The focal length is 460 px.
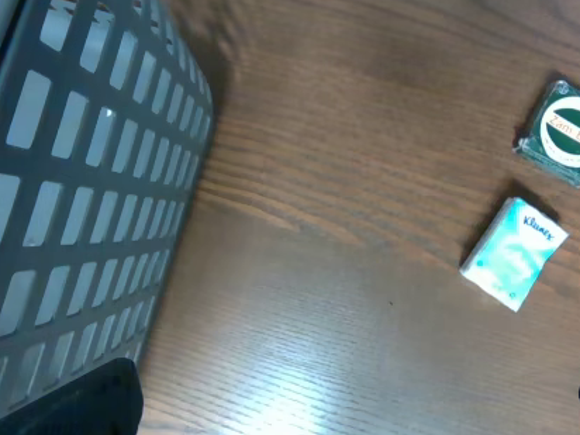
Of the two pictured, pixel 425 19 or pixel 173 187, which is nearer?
pixel 173 187

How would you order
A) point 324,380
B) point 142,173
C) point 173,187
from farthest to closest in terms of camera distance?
point 324,380 → point 173,187 → point 142,173

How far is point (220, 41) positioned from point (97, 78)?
0.730 feet

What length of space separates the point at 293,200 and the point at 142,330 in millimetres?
152

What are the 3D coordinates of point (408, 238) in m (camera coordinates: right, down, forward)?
(0.099, 0.018, 0.370)

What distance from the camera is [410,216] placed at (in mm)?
371

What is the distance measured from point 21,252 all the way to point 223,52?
27.0cm

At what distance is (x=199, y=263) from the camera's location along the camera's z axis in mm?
399

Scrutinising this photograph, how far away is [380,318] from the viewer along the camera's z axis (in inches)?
14.59

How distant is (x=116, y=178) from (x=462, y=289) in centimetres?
26.7

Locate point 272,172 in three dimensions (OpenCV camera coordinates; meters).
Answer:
(-0.013, -0.038, 0.393)

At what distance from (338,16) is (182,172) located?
189mm

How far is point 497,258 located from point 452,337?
3.10 inches

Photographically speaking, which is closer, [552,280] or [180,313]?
[552,280]

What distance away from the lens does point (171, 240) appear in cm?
36.7

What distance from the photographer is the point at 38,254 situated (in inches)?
7.92

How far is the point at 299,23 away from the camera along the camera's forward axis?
1.302ft

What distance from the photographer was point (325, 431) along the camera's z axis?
0.373 m

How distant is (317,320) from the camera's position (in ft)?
1.244

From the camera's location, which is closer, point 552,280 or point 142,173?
point 142,173

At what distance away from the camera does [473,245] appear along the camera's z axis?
1.185 feet

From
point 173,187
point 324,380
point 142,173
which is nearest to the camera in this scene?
point 142,173

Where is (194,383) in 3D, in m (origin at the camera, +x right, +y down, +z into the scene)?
(-0.078, 0.139, 0.394)
